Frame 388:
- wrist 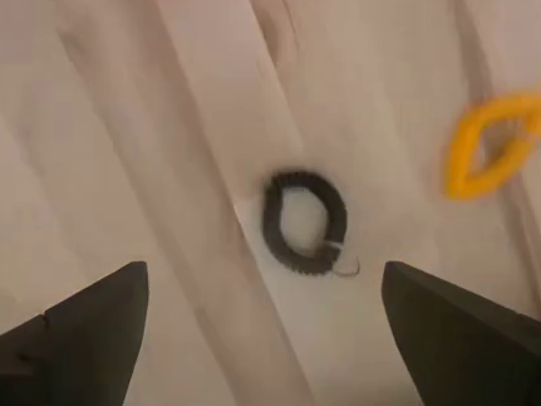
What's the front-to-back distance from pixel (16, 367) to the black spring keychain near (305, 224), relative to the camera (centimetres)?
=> 17.5
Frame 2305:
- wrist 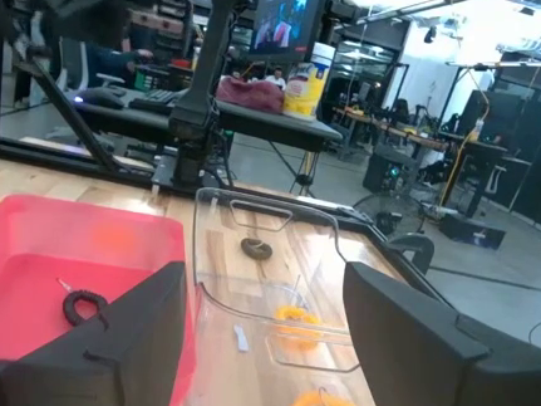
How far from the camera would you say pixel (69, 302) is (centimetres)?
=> 35.4
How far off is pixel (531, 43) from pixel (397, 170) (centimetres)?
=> 217.2
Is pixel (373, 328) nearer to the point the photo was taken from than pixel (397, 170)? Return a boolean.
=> true
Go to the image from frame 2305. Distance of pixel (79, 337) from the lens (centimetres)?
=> 6.2
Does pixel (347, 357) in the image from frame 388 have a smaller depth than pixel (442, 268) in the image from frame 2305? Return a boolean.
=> true
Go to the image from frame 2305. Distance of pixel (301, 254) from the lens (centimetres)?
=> 64.5
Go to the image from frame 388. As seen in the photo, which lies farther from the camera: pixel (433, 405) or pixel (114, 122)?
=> pixel (114, 122)
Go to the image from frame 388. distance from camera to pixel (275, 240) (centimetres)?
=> 22.6
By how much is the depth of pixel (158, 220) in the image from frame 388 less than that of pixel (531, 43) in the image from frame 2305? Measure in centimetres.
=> 458.4
